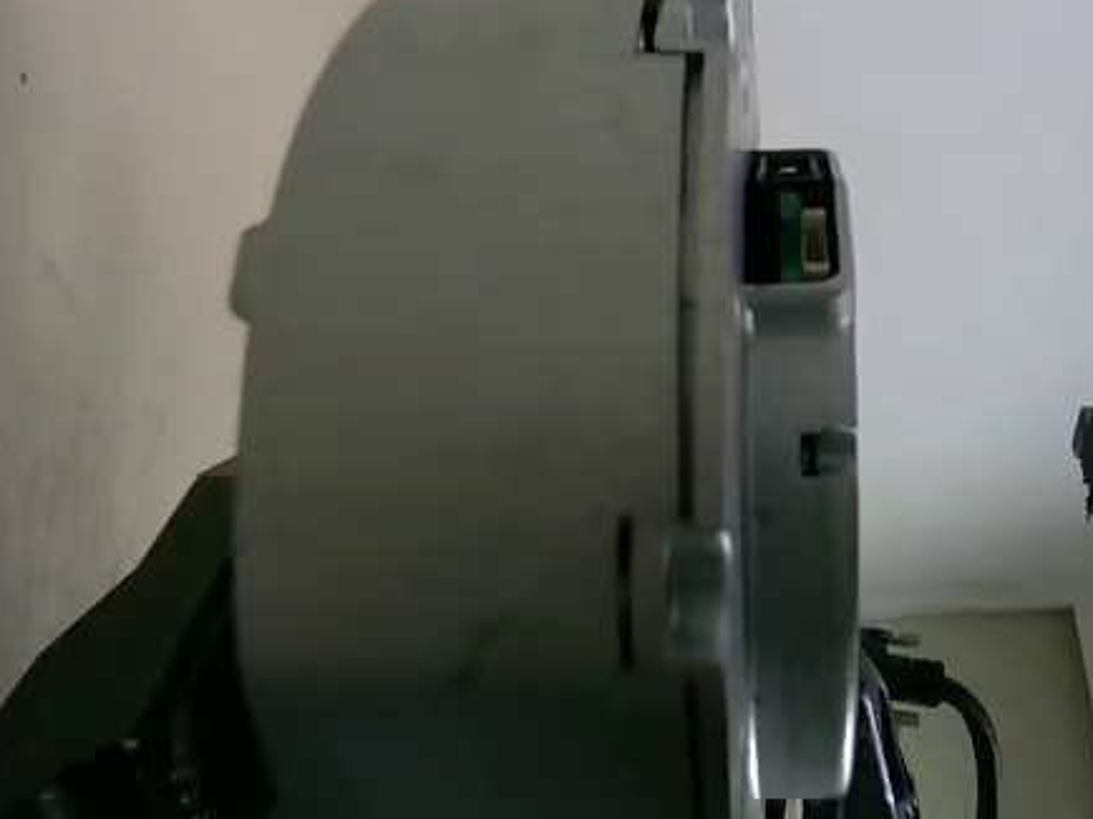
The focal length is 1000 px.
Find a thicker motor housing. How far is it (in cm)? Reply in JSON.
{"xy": [472, 507], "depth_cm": 6.0}
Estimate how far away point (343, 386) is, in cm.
6.2
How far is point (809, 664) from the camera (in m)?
0.075
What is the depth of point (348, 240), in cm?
6.6
